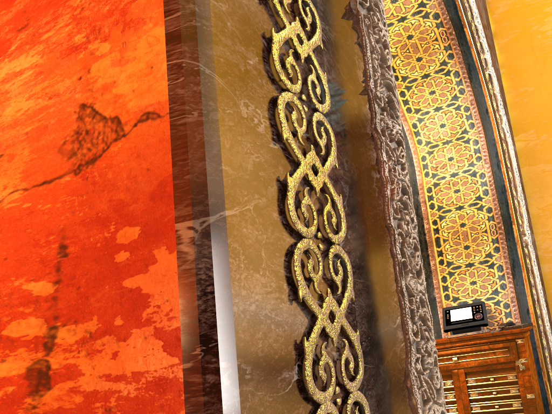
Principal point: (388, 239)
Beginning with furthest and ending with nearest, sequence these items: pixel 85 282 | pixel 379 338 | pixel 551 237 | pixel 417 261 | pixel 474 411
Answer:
pixel 551 237, pixel 474 411, pixel 417 261, pixel 379 338, pixel 85 282

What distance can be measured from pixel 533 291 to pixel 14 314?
471 centimetres

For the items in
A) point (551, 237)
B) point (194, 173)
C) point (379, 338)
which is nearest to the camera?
point (194, 173)

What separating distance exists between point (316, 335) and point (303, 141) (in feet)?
1.48

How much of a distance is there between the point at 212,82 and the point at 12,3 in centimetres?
63

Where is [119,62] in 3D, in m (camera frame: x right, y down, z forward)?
(-0.51, -0.33, 0.86)

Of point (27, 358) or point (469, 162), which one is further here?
point (469, 162)

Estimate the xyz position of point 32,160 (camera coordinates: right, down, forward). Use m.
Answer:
(-0.72, -0.16, 0.93)

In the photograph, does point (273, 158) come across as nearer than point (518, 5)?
Yes

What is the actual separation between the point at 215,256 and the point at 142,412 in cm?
27

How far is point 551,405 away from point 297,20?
4.38m

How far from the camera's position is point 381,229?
1400 mm

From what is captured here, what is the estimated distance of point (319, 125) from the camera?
1172 mm

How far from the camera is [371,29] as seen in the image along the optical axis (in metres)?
1.38

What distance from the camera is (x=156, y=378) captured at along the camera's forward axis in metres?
0.73

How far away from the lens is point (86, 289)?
82 cm

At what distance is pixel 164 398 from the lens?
71cm

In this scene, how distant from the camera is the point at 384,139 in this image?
1303 millimetres

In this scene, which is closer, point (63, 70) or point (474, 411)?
point (63, 70)

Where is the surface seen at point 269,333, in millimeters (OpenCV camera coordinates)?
(-207, 168, 825)

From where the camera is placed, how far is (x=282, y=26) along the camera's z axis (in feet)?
3.60

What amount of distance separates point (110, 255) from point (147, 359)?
0.67ft

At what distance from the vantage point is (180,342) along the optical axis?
72 centimetres
